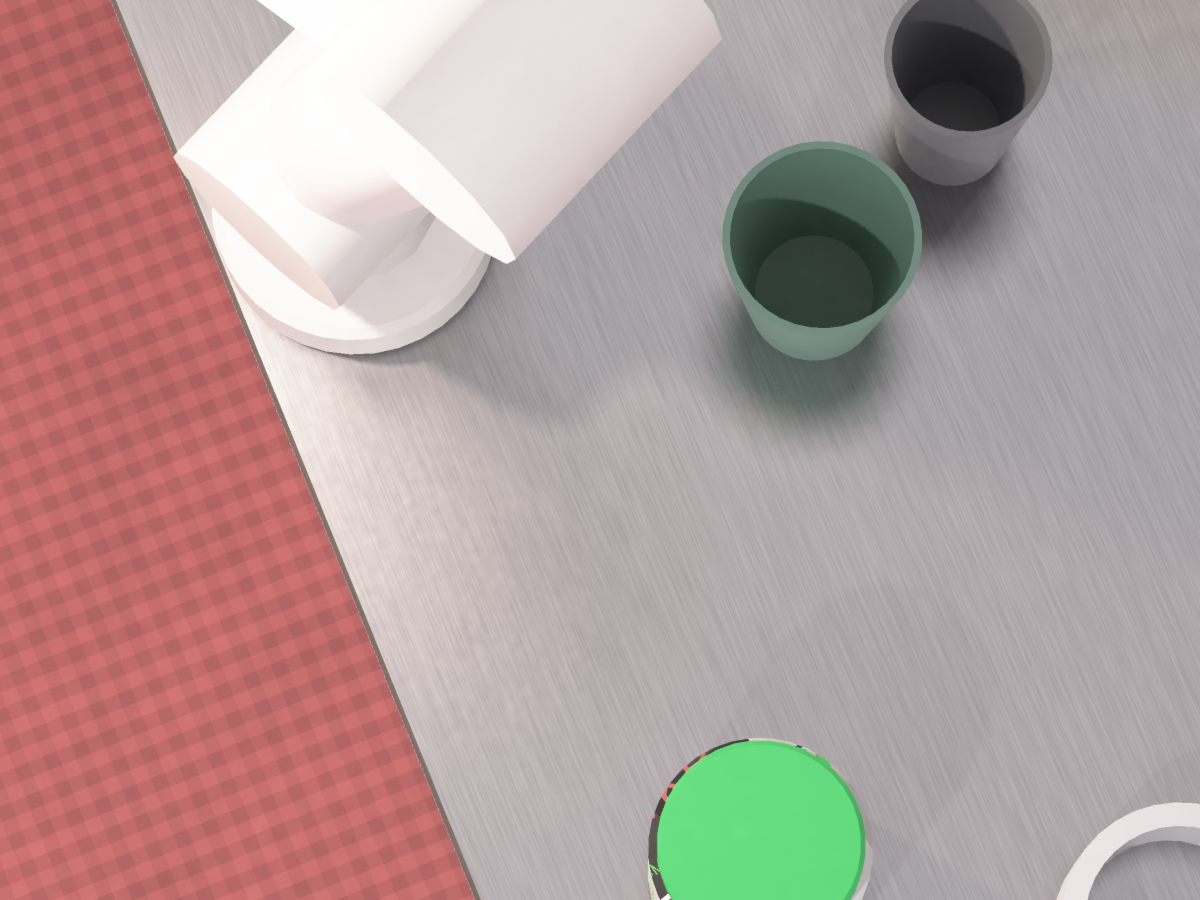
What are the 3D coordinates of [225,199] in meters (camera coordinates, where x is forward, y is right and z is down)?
(1.932, -0.144, -0.096)

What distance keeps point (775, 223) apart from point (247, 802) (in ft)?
2.65

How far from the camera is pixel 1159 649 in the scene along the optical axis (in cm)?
203.0

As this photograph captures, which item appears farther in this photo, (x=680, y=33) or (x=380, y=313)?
(x=380, y=313)

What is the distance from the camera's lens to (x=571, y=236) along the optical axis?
206.5 centimetres

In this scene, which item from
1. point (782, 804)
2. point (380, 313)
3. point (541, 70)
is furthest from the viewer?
point (380, 313)

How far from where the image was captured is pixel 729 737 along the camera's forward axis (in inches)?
79.70

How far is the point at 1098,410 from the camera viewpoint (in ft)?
6.72

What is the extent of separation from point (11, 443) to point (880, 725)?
88.2 cm

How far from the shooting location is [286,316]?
6.646ft

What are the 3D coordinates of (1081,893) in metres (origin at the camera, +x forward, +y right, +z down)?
(1.963, 0.188, 0.173)

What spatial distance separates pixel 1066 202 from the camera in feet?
6.78

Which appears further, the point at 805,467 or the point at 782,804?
the point at 805,467

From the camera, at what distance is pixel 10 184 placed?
2.81 metres

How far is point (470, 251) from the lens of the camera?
202.8 cm

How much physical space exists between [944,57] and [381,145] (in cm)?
52.3

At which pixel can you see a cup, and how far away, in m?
[963,82], 2.071 m

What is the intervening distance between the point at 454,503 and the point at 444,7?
0.54 metres
